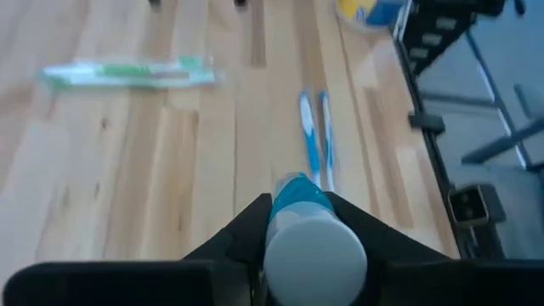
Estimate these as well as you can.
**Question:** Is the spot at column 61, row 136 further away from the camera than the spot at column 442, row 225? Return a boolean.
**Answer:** false

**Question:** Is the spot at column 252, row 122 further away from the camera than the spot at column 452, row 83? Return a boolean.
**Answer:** false

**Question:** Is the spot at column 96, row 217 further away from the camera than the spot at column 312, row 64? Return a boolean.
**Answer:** false

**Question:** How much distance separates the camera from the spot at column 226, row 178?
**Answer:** It's roughly 31.1 cm from the lens.

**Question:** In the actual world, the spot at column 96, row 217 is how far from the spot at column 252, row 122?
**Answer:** Looks like 19.7 cm.

